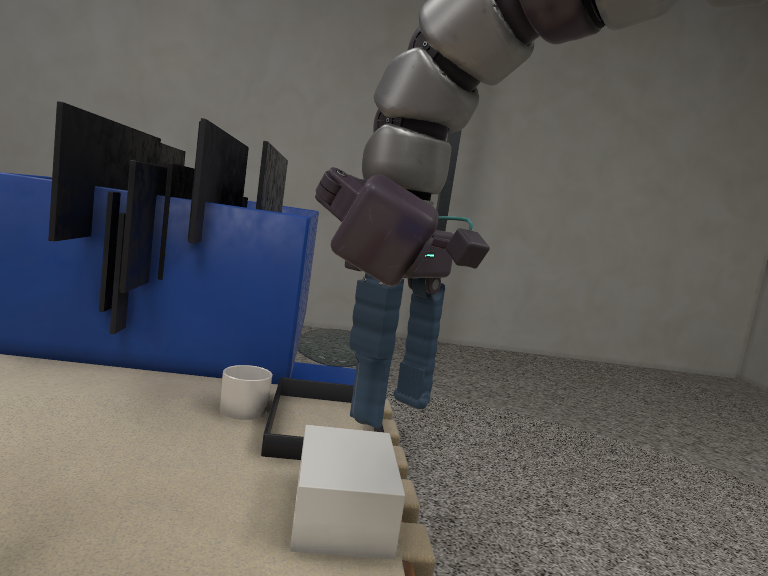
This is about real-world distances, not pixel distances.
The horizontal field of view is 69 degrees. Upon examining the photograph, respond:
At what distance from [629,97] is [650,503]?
4.16 meters

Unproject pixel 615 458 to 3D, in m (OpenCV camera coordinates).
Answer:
(1.370, 1.009, 3.284)

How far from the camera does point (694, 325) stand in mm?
5911

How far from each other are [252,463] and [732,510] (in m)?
2.87

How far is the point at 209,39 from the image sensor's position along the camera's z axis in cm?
504.1

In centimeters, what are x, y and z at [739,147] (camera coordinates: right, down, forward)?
(362.5, -143.3, 565.9)

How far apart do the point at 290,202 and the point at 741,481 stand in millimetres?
4129

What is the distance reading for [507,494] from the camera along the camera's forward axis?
8.670 ft

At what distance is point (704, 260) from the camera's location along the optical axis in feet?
19.06

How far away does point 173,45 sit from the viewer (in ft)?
16.47

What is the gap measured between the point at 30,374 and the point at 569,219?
5.22 metres

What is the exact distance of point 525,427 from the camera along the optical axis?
3580mm

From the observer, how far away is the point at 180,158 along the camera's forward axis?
202.3 cm

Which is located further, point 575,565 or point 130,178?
point 575,565

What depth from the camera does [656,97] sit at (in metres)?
5.50

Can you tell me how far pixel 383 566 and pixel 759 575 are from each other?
232.9cm

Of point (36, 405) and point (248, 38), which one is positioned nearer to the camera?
point (36, 405)

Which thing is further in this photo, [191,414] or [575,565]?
[575,565]

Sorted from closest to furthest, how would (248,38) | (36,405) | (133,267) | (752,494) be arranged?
(36,405) < (133,267) < (752,494) < (248,38)

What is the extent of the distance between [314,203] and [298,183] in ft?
0.79

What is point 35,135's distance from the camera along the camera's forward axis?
5.03 meters

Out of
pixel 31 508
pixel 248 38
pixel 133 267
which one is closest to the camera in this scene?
pixel 31 508

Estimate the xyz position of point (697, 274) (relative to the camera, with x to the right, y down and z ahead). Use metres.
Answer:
(3.292, -0.142, 5.827)
